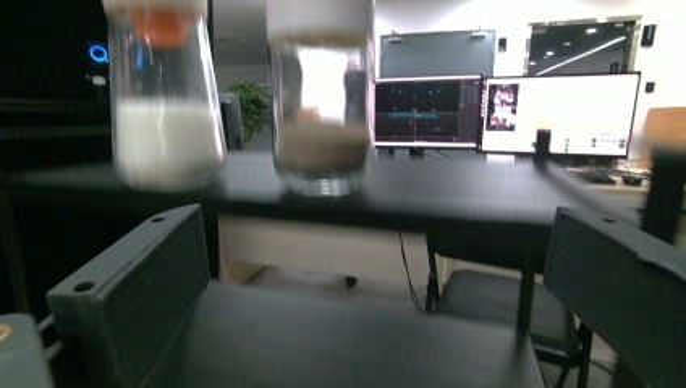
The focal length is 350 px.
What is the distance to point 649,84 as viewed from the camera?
3.07 metres

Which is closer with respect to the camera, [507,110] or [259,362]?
[259,362]

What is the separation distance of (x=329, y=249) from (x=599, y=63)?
10.488 feet

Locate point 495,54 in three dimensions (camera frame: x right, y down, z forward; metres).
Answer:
(1.488, -1.357, 3.359)

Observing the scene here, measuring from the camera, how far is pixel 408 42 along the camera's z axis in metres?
3.59

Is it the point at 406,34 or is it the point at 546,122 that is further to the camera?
the point at 406,34

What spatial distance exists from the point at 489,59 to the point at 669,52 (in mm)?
1422

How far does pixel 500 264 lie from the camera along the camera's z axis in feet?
3.02

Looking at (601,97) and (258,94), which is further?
(258,94)

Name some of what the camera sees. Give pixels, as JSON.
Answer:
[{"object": "white-filled jar", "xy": [165, 113]}]

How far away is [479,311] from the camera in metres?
1.02

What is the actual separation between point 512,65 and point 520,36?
265 mm

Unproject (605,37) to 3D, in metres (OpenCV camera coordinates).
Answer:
(2.346, -1.394, 3.088)

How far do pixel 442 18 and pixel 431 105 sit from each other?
7.551 feet

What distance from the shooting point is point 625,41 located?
10.026ft

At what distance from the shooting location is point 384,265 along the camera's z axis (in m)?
1.49

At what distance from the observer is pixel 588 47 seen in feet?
10.29

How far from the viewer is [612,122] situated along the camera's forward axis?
4.598ft
